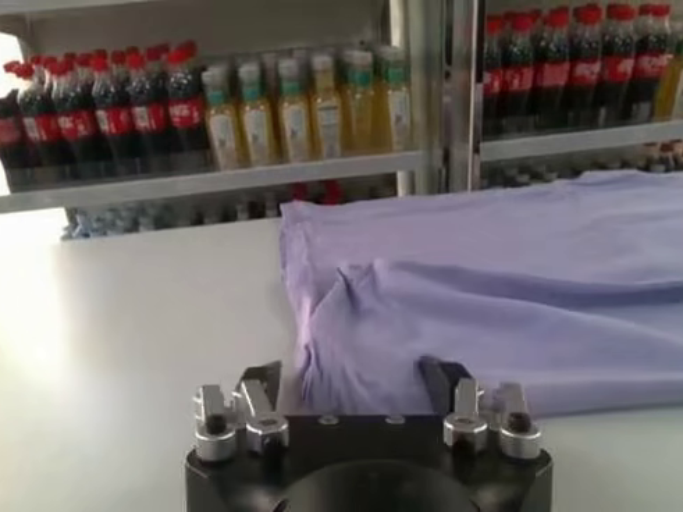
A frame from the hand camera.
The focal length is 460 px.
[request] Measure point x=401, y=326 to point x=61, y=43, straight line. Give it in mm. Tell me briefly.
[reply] Taking depth into account, point x=401, y=326 and point x=61, y=43 are 1266 mm apart.
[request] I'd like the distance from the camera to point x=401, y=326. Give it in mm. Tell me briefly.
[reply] The estimated depth of point x=401, y=326 from the camera is 276 mm.
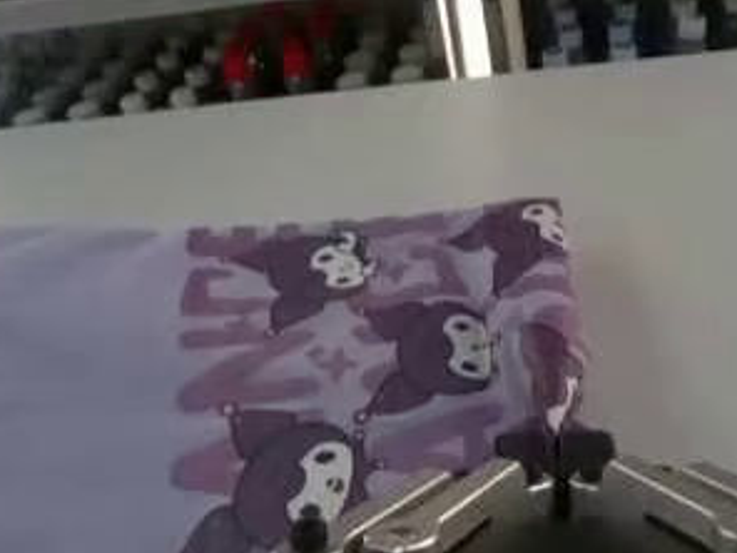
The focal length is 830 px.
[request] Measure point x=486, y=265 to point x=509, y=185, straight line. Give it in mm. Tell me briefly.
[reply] Taking depth into account, point x=486, y=265 and point x=509, y=185 are 84 mm apart.
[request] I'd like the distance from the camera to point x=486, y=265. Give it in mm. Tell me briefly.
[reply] The estimated depth of point x=486, y=265 from the camera is 278 mm.
